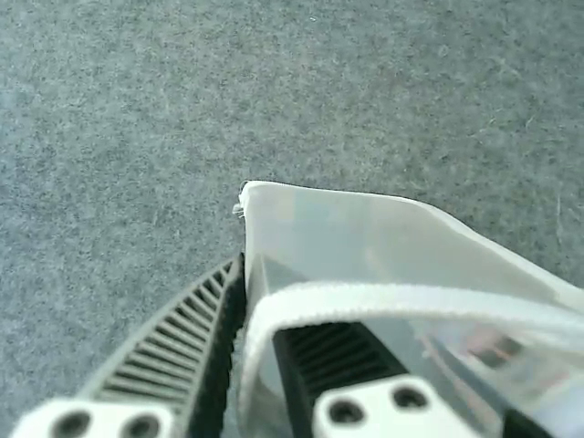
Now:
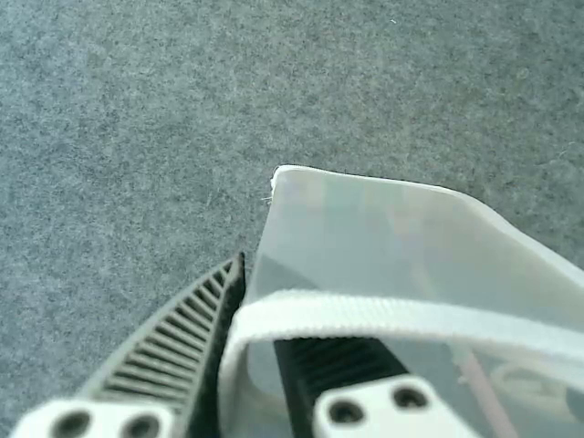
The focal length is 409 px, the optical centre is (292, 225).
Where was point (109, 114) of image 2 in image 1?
[44, 149]
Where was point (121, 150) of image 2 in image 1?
[62, 182]
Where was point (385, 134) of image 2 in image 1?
[319, 128]
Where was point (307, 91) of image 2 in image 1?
[238, 98]
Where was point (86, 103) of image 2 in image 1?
[20, 142]
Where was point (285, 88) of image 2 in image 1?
[216, 99]
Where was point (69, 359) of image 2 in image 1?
[35, 397]
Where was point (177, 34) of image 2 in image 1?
[103, 61]
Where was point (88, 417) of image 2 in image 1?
on the gripper
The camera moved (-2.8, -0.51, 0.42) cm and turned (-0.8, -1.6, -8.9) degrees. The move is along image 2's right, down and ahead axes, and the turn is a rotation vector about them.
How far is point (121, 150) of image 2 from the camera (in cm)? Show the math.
Same point in image 1: (62, 182)
Lens distortion: small
Corrected for the turn = (62, 182) rotated by (0.8, 1.6, 8.9) degrees = (86, 143)
Disparity in x = 86 - 121 = -35 px
Pixels from centre = 86 - 292 = -206 px
Depth = (focal length · move right - pixels from centre · move ahead) / disparity = (409 · (-2.8) - (-206) · 0.42) / (-35) = (-1145.2 - (-86.52)) / (-35) = -1058.68 / (-35) = 30.2 cm
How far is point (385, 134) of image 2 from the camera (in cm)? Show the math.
Same point in image 1: (319, 128)
Lens distortion: small
Corrected for the turn = (319, 128) rotated by (0.8, 1.6, 8.9) degrees = (346, 128)
Disparity in x = 346 - 385 = -39 px
Pixels from centre = 346 - 292 = 54 px
Depth = (focal length · move right - pixels from centre · move ahead) / disparity = (409 · (-2.8) - 54 · 0.42) / (-39) = (-1145.2 - 22.68) / (-39) = -1167.88 / (-39) = 29.9 cm
